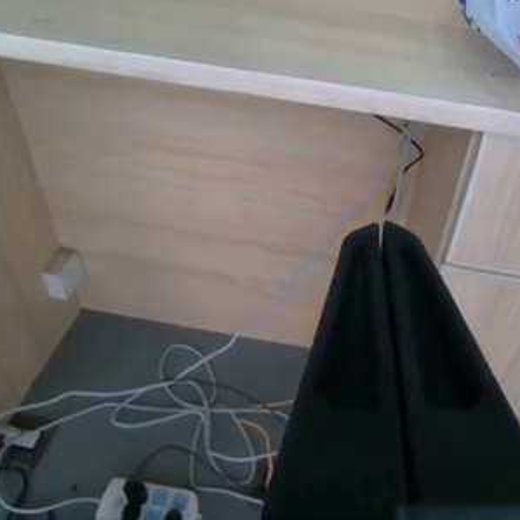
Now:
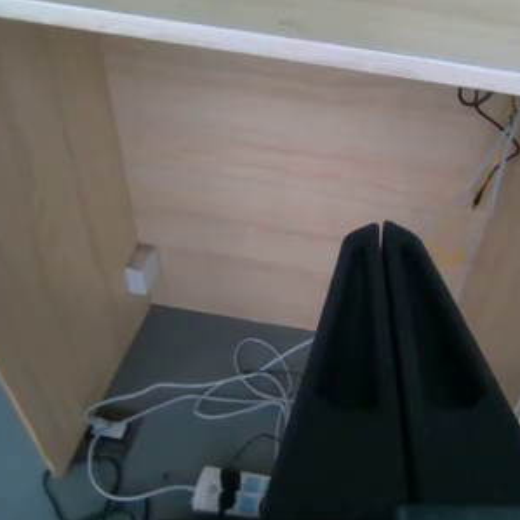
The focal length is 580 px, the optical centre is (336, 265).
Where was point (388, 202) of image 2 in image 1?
[303, 206]
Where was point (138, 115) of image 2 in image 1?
[40, 117]
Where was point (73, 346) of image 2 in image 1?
out of view
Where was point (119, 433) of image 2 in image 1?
[31, 443]
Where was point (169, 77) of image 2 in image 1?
[66, 78]
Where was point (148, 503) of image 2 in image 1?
[52, 516]
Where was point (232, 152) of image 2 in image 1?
[139, 155]
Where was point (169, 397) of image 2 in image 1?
[85, 405]
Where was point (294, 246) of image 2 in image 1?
[214, 251]
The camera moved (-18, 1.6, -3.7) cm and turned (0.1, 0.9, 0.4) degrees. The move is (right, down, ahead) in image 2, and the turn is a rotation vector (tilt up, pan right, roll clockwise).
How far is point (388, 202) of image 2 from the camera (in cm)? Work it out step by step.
In image 1: (303, 206)
Lens distortion: small
Without the rotation = (303, 206) rotated by (-0.1, -0.9, -0.4) degrees = (293, 207)
Shift in x = 293 - 388 = -95 px
Pixels from centre = 293 - 336 = -43 px
Depth = (focal length · move right - pixels from centre · move ahead) / shift = (580 · (-18) - (-43) · (-3.7)) / (-95) = (-10440 - 159.1) / (-95) = -10599.1 / (-95) = 111.6 cm
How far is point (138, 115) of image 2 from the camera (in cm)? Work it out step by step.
In image 1: (40, 117)
Lens distortion: small
Without the rotation = (40, 117) rotated by (-0.1, -0.9, -0.4) degrees = (28, 119)
Shift in x = 28 - 138 = -110 px
Pixels from centre = 28 - 336 = -308 px
Depth = (focal length · move right - pixels from centre · move ahead) / shift = (580 · (-18) - (-308) · (-3.7)) / (-110) = (-10440 - 1139.6) / (-110) = -11579.6 / (-110) = 105.3 cm
